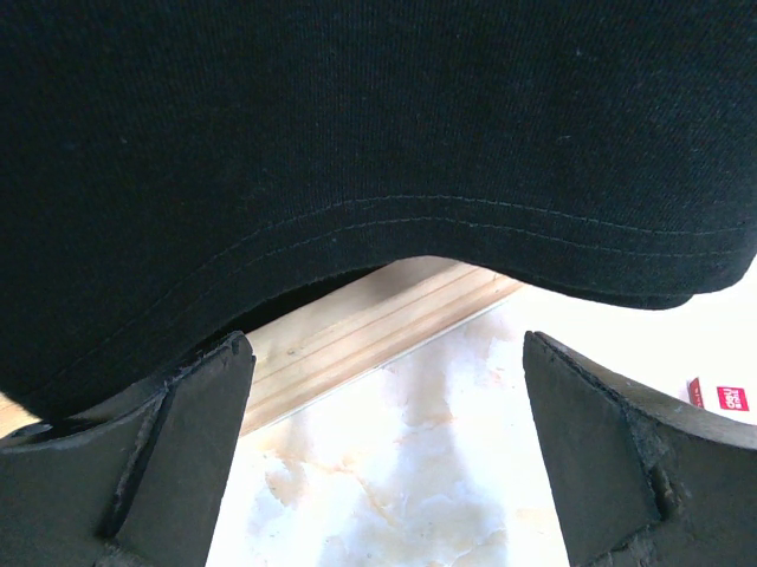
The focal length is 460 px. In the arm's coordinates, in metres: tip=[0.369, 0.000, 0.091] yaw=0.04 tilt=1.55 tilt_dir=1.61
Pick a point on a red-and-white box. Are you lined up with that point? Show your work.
Red-and-white box: pixel (731, 401)
Where the gripper would land if it went straight down: (410, 434)
Gap right in the image ~ 0.134 m
Gap up in the image ~ 0.003 m
Image right, in the arm's axes = (cos(yaw), sin(yaw)) = (cos(0.04), sin(0.04)) = (0.999, 0.040)
Image up, in the arm's axes = (-sin(yaw), cos(yaw)) = (-0.040, 0.999)
Move = gap right * image right + gap up * image up = 0.134 * (0.999, 0.040) + 0.003 * (-0.040, 0.999) = (0.134, 0.008) m
Goal = tip + move = (0.369, 0.000) + (0.134, 0.008) = (0.503, 0.008) m
Distance to move = sqrt(0.134**2 + 0.008**2) = 0.134 m
Lined up (within 0.02 m)? 0.134 >= 0.02, so no
